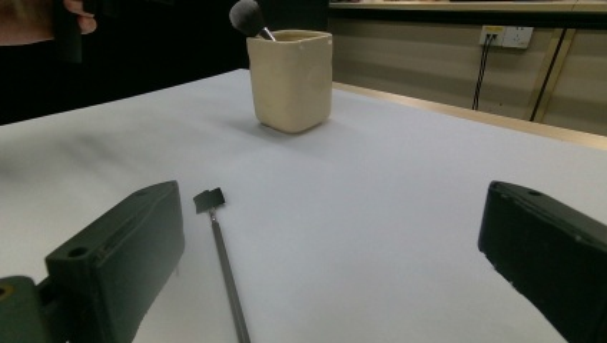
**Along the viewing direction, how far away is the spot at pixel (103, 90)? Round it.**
About 73 centimeters.

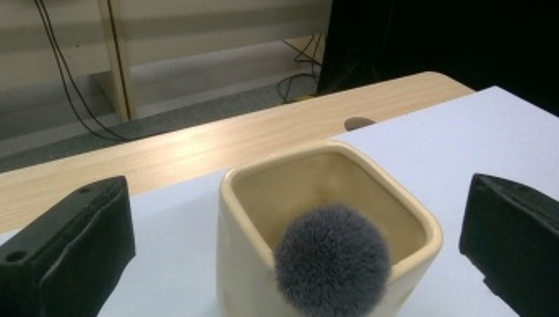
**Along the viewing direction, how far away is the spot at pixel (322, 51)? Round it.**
About 192 centimeters.

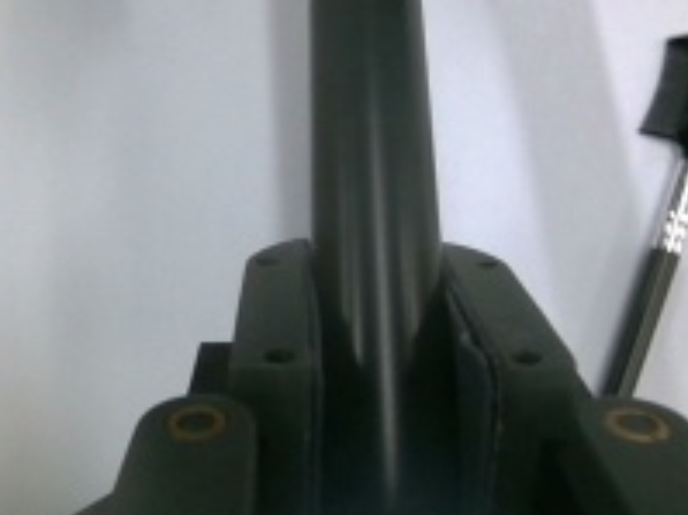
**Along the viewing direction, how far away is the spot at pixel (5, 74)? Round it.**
About 19 centimeters.

